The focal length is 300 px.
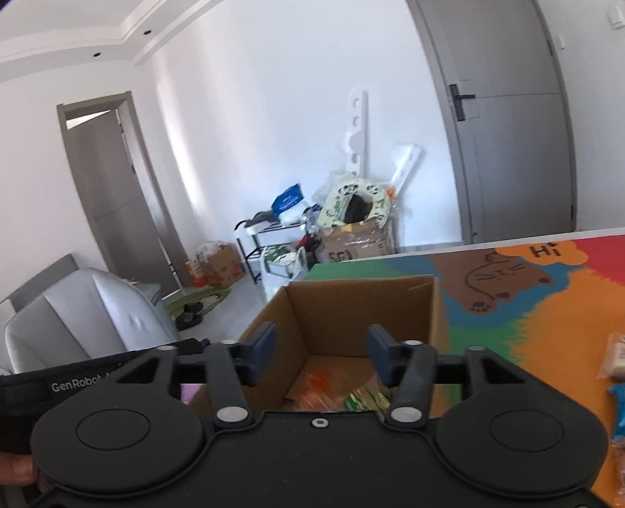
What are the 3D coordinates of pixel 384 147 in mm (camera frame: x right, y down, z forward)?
(448, -672, 1745)

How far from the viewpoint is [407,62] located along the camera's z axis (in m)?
1.452

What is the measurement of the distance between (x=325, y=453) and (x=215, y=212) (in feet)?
8.651

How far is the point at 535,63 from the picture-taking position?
1111 millimetres

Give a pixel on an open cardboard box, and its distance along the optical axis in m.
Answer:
(351, 306), 0.286 m

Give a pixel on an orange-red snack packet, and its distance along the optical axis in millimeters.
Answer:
(315, 388), 283 millimeters

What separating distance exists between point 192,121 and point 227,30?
2.725 ft

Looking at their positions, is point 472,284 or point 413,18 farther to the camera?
point 413,18

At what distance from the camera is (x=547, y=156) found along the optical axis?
4.419 feet

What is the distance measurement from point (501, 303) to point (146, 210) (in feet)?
9.339

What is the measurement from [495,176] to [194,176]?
236.3cm

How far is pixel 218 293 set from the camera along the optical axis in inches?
95.04

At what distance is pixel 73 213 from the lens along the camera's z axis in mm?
1709

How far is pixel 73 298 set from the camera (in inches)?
24.44

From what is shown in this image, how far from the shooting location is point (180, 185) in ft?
8.331

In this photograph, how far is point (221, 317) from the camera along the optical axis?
2038mm

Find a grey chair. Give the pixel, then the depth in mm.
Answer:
(94, 314), 645 mm

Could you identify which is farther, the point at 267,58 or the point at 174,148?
the point at 174,148

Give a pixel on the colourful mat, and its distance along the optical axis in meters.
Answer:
(549, 314), 0.264 meters

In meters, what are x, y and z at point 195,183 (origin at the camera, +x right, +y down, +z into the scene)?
(-1.045, -0.626, 2.454)

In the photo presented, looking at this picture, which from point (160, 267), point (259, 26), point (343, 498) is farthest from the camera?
point (160, 267)
